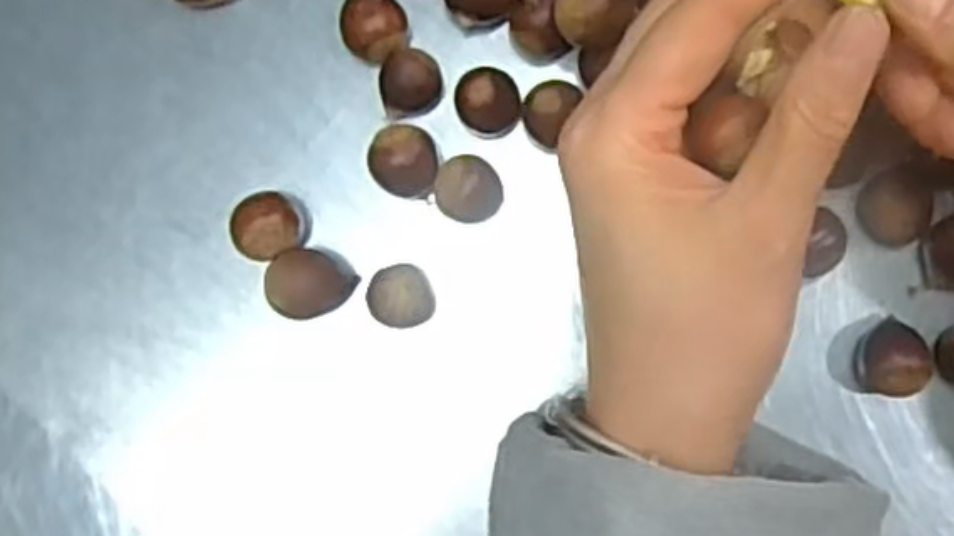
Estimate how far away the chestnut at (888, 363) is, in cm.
34.8
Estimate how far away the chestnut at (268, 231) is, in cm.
34.9
